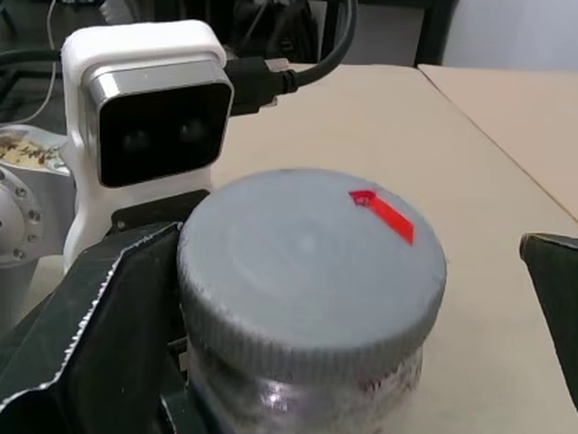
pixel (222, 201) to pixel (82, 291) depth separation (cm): 3.2
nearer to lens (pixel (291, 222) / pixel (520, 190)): pixel (291, 222)
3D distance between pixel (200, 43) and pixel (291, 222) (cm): 8.6
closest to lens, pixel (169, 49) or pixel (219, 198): pixel (219, 198)
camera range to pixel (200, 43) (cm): 16.0
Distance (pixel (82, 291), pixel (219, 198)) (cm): 3.7
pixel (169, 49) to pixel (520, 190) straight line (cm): 39.4
